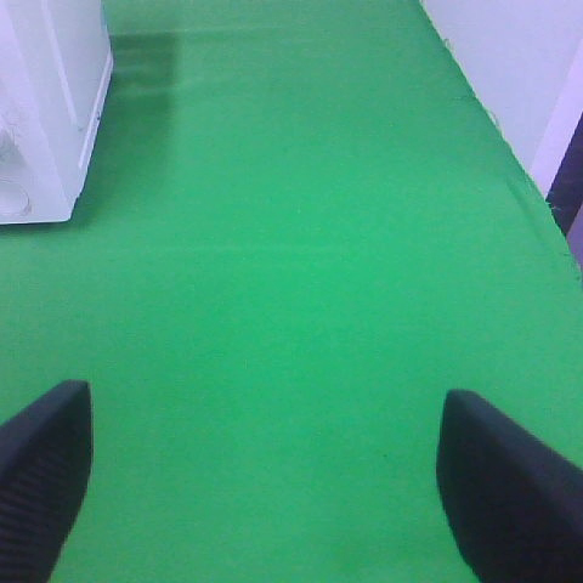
> Which direction, right or left, would you tug the round button at (6,197) to get it farther from the middle of the image? Return JSON.
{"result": "left"}
> Swinging the camera left or right: which one points it more at the round button at (6,197)? Return JSON.
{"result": "left"}
